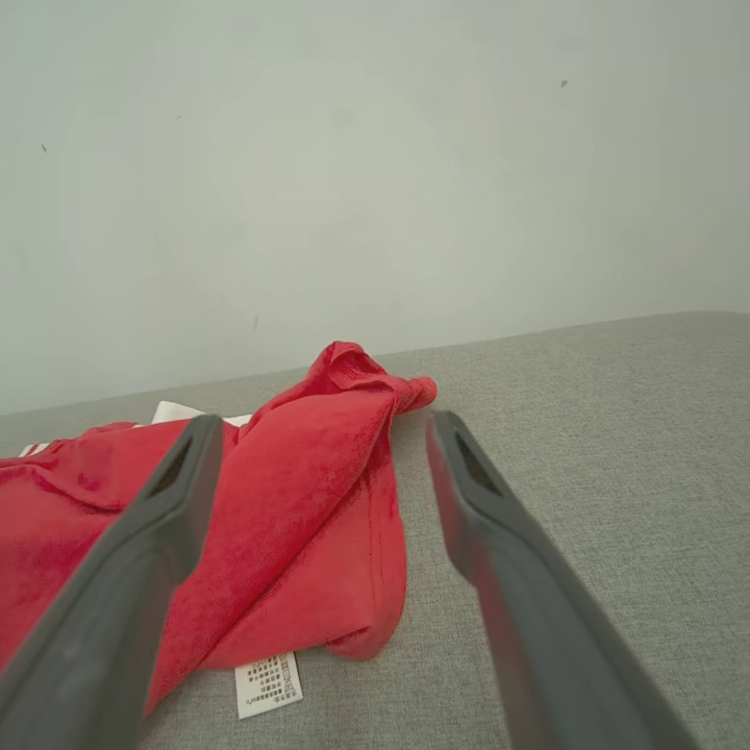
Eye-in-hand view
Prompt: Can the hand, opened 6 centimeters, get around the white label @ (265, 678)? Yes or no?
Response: yes

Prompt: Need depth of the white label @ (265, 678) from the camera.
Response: 21.0 centimeters

